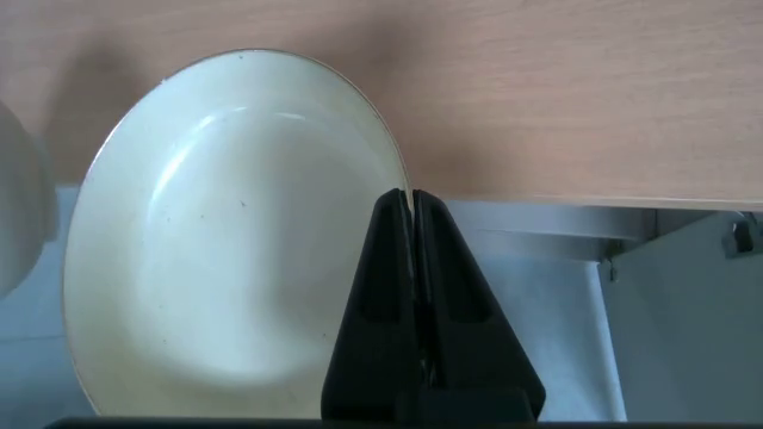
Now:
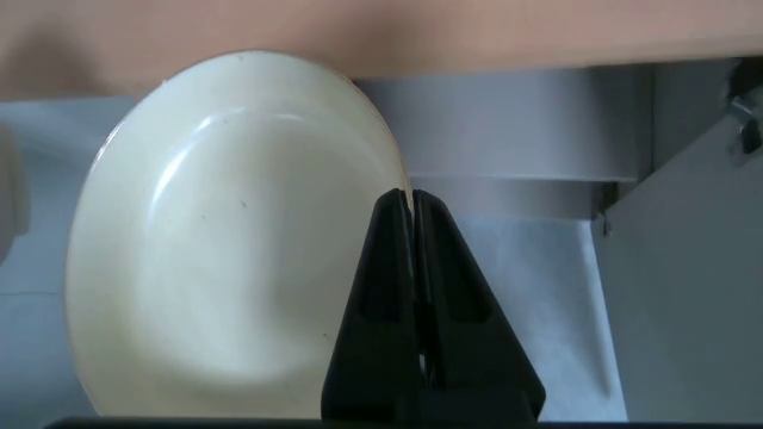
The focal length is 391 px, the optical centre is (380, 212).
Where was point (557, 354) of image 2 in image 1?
[564, 393]
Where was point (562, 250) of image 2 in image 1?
[569, 288]
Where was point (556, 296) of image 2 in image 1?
[563, 334]
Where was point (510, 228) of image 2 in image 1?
[518, 264]
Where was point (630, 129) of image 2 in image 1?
hidden
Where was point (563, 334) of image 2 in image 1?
[570, 373]
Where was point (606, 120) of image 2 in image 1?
hidden
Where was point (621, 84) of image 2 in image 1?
hidden
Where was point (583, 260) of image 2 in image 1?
[591, 298]
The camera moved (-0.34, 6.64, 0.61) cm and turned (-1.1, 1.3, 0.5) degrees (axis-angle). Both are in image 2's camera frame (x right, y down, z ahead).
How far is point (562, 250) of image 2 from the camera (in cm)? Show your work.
In image 1: (569, 288)
Lens distortion: small
With the camera's turn undone = (569, 288) rotated by (1.1, -1.3, -0.5) degrees = (558, 278)
Shift in y = 278 − 250 = 28 px
Pixels from centre = 278 − 212 = 66 px
Depth = (focal length × move down − pixels from centre × move ahead) / shift = (391 × 6.64 − 66 × 0.61) / 28 = (2596.24 − 40.26) / 28 = 2555.98 / 28 = 91.3 cm
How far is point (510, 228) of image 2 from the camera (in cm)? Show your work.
In image 1: (518, 264)
Lens distortion: small
With the camera's turn undone = (518, 264) rotated by (1.1, -1.3, -0.5) degrees = (508, 255)
Shift in y = 255 − 228 = 27 px
Pixels from centre = 255 − 212 = 43 px
Depth = (focal length × move down − pixels from centre × move ahead) / shift = (391 × 6.64 − 43 × 0.61) / 27 = (2596.24 − 26.23) / 27 = 2570.01 / 27 = 95.2 cm
